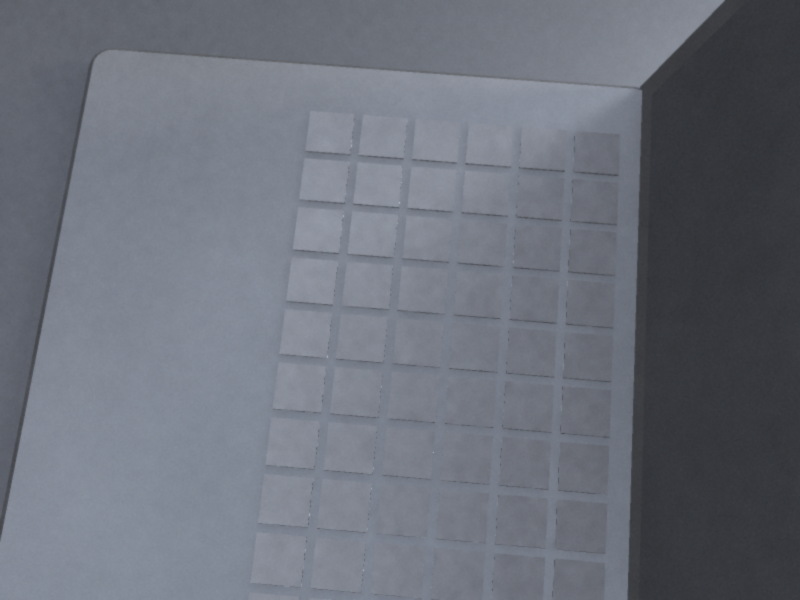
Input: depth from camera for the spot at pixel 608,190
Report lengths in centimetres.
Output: 46
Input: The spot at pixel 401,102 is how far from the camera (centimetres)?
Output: 47
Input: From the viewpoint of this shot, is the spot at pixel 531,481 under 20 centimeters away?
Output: nope
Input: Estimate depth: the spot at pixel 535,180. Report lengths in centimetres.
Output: 46
